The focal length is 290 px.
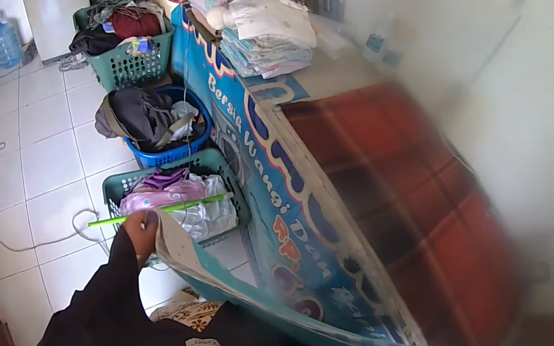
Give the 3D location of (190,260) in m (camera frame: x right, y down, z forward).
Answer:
(-0.146, 0.154, 0.479)

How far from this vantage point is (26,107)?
1.420m

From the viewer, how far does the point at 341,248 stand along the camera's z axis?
689mm

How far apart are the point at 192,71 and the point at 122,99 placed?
339 millimetres

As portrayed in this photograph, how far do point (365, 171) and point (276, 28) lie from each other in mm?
476

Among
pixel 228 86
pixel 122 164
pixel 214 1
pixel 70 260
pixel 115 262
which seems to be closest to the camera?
pixel 115 262

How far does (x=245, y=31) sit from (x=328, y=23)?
58.4 centimetres

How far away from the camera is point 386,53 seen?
1058 mm

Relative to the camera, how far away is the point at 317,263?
82.7cm

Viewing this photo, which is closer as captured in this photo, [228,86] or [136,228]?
[136,228]

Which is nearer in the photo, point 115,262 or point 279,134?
point 115,262

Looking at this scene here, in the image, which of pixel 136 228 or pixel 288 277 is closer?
pixel 136 228

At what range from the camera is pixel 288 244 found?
0.942 meters

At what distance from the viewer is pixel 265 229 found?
1059 mm

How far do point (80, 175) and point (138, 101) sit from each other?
0.629m

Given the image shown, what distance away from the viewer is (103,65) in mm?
1033

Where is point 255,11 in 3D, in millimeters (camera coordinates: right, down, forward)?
(-47, -467, 760)

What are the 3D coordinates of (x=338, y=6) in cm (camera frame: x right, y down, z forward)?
(30.0, -73.4, 114.7)

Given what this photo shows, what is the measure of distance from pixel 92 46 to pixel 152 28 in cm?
29.2

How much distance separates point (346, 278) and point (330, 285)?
0.096 m

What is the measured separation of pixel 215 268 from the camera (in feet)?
1.850

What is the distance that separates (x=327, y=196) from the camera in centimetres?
71.6

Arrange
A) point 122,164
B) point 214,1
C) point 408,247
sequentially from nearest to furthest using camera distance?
point 408,247 < point 214,1 < point 122,164
